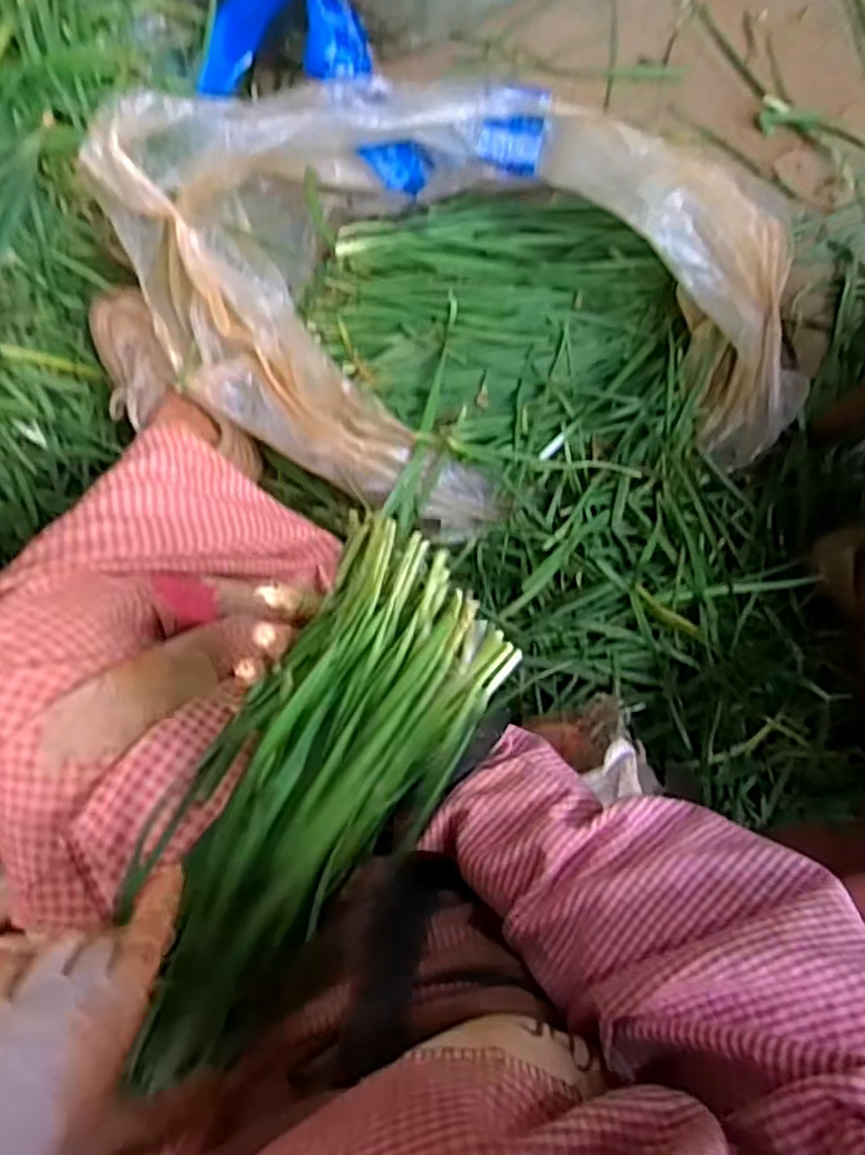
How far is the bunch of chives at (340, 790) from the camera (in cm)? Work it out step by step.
Endpoints: (464, 590), (126, 1081)
Actual size ≈ 32.8 cm
Size in pixels = √((464 - 126)² + (1081 - 590)²) = 596 px
Focal length ≈ 730 px
Distance from the camera = focal length · actual size / size in pixels = 730 · 32.8 / 596 = 40.2 cm
